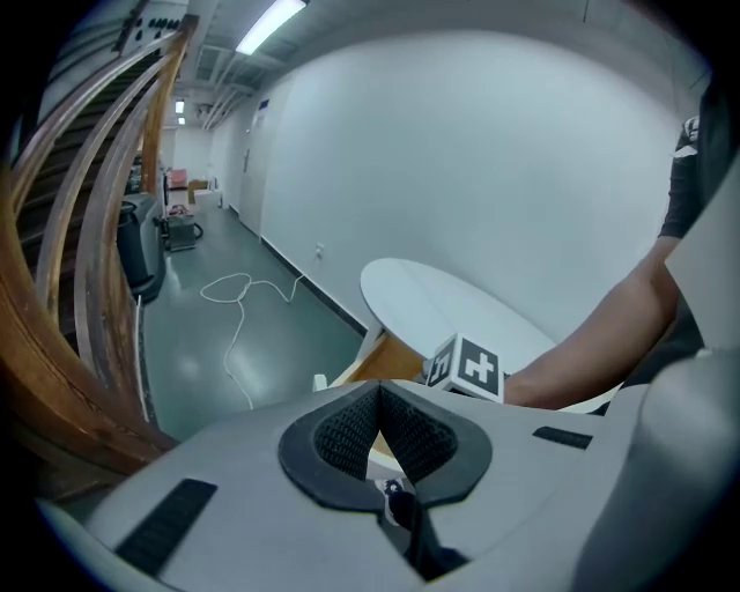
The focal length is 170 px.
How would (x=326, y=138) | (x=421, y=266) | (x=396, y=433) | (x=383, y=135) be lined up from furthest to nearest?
(x=326, y=138), (x=383, y=135), (x=421, y=266), (x=396, y=433)

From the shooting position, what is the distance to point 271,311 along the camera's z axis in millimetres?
1194

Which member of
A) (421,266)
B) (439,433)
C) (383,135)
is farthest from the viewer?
(383,135)

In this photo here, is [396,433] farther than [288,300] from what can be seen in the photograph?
No

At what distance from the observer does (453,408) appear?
0.212ft

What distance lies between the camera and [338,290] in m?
1.34

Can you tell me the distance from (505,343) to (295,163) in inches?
75.36

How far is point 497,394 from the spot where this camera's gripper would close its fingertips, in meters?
0.12

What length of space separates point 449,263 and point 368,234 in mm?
514

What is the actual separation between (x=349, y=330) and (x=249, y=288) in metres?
0.93

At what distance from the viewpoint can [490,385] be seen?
0.14 m

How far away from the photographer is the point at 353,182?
100.2cm

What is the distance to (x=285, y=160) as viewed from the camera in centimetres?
135.1

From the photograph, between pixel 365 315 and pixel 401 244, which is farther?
pixel 365 315

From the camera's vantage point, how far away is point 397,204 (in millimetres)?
884

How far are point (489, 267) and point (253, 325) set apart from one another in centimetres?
142.1

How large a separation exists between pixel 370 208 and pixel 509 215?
73.4cm

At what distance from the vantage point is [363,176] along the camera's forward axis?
37.33 inches

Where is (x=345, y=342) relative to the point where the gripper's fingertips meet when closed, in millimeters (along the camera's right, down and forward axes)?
(-212, 288, 1093)

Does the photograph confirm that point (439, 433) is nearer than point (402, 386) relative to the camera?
Yes

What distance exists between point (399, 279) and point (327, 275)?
96.6cm

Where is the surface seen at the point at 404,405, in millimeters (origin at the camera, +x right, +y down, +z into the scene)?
(16, 57, 81)

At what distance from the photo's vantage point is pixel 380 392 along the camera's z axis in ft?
0.33

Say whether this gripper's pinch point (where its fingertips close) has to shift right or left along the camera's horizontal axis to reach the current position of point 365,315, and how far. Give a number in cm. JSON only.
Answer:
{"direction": "left", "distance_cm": 6.5}

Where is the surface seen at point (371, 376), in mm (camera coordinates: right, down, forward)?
(-7, 243, 490)

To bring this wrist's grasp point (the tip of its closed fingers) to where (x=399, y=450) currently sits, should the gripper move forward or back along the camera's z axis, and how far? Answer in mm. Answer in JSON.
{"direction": "back", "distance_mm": 32}

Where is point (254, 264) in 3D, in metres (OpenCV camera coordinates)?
(-1.234, -0.318, 1.595)
